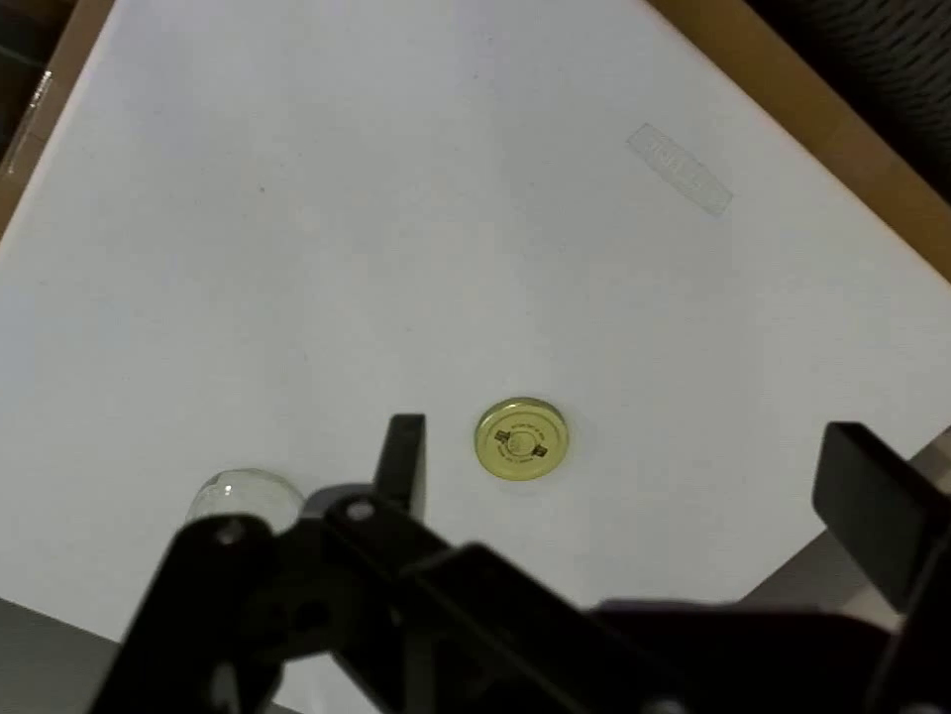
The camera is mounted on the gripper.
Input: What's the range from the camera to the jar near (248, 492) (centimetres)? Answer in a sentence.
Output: Seen from the camera, the jar near (248, 492) lies at a depth of 51.5 cm.
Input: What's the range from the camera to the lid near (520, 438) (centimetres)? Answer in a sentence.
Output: Seen from the camera, the lid near (520, 438) lies at a depth of 52.3 cm.
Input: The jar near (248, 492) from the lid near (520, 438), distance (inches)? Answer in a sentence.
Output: The vector from the jar near (248, 492) to the lid near (520, 438) has a length of 7.8 in.
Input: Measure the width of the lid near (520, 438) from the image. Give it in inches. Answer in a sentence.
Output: To fit around the lid near (520, 438), the fingers should spread 2.7 in.
